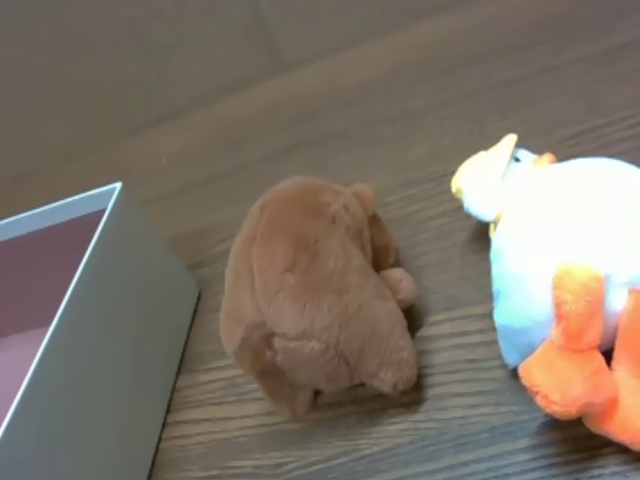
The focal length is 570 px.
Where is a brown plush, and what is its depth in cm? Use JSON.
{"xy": [319, 292], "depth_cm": 23.3}
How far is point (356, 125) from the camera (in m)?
0.456
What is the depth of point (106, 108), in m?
0.613
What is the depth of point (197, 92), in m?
0.600
